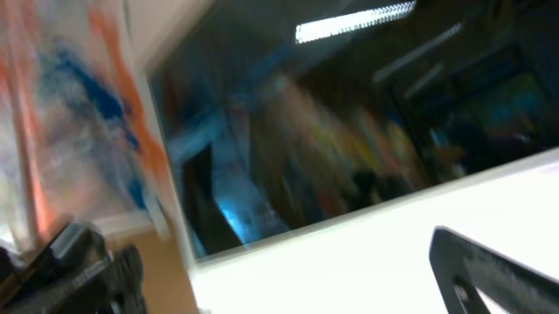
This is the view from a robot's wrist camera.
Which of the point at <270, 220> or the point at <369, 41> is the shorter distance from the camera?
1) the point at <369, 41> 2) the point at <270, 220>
1
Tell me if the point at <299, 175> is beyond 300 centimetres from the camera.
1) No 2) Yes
1
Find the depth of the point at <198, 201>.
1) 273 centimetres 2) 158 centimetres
2
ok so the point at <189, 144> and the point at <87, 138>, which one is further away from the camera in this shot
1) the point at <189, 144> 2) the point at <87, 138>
1
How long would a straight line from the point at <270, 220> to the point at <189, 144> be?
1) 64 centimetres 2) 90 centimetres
1
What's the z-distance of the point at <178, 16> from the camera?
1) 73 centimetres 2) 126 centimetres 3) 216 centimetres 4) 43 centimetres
2
